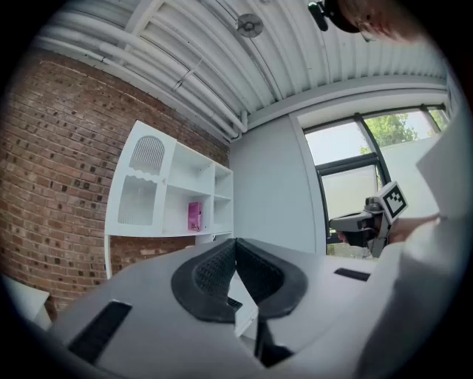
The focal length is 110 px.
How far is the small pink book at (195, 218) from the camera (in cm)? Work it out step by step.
True size: about 24.5 cm
Endpoints: (195, 202), (195, 231)
Apparent size = 231 - 202 = 29 px
Depth = focal length * true size / apparent size = 110 * 24.5 / 29 = 92.9 cm
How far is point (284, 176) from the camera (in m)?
1.206
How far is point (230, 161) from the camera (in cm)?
176.7
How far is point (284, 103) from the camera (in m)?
1.250
